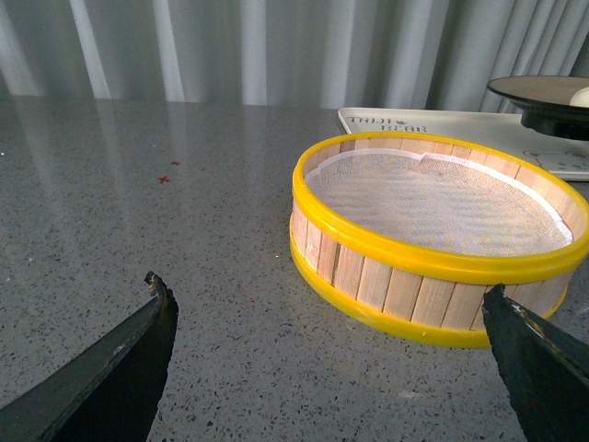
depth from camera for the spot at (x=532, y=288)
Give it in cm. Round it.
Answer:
Estimated at 21 cm.
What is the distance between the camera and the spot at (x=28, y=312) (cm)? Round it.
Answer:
Roughly 24 cm from the viewpoint.
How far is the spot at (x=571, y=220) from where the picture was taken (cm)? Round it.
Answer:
27 cm.
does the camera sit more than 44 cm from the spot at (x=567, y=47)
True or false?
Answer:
true
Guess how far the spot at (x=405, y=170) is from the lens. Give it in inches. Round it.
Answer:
That's 15 in.
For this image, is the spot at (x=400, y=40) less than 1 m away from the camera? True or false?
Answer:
true
